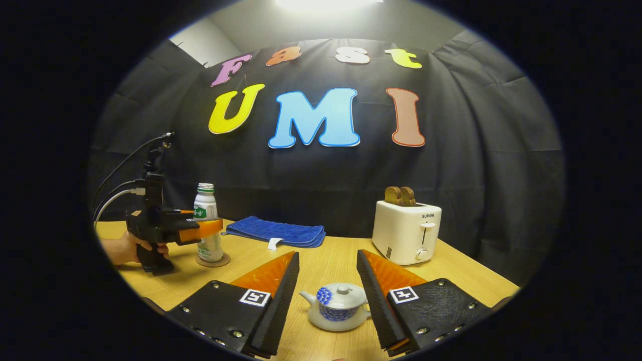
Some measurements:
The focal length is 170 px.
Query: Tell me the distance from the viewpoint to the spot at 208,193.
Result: 0.275 m
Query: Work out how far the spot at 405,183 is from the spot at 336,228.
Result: 0.334 m
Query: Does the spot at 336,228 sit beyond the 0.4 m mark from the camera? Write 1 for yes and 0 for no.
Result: 1
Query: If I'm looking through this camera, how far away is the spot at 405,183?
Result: 0.551 m
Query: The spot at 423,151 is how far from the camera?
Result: 0.537 m
